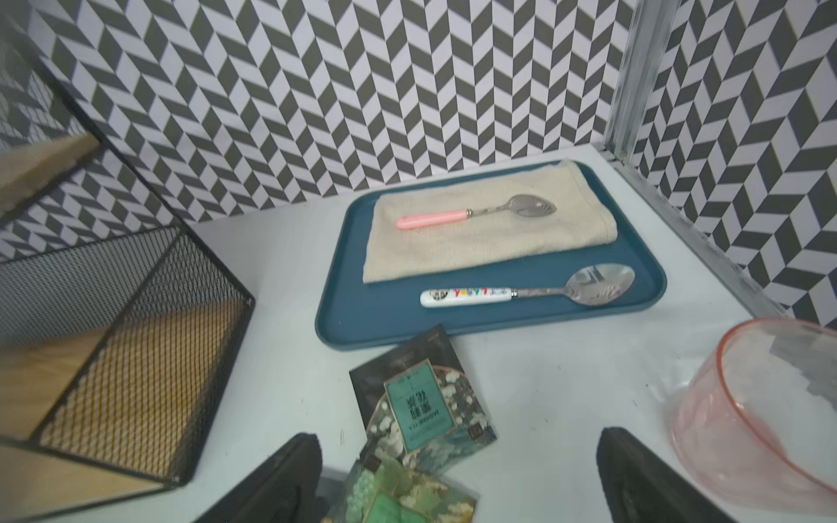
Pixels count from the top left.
Prompt: Tool tip moves 5 cm along its heading. Still short of the teal tea bag seen at (421, 407) afterwards?
Response: yes

Prompt: Does the end effector need a leftward or rightward shift to align with the green tea bag seen at (407, 498)? Reply in plain English.
Response: Left, judging by the image.

Prompt: Along the gripper's forward direction, how far do the fingertips have left to the folded beige cloth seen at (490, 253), in centimeters? Reply in plain English.
Response: That'd be 22.0 cm.

Prompt: Please identify which of the pink-handled spoon seen at (435, 221) and the white-handled spoon seen at (466, 296) is closest to the gripper fingertips. Reply in plain English.
Response: The white-handled spoon is nearest.

Prompt: My fingers vs the folded beige cloth: how far apart, left to right, in centimeters? Reply in plain English.
Response: 5.5 cm right, roughly.

Prompt: How far ahead along the tool axis is the green tea bag seen at (407, 498) from the TCP, in centimeters? Reply in plain English.
Response: It's 3.7 cm.

